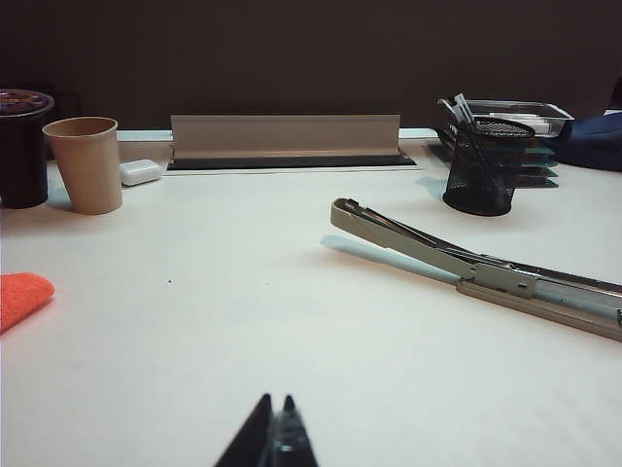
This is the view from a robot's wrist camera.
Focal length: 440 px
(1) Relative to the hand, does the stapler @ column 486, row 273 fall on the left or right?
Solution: right
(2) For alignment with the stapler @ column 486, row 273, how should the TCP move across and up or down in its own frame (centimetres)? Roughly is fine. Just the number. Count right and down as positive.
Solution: 15, 14
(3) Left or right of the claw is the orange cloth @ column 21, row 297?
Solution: left
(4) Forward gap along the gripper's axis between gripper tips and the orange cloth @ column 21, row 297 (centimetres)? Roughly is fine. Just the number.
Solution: 21
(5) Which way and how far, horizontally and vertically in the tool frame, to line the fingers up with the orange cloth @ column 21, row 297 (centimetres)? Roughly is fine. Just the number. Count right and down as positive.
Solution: -22, 13
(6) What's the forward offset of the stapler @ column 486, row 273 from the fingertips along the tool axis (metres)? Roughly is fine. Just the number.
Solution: 0.26
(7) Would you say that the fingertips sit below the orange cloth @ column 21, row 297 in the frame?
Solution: yes
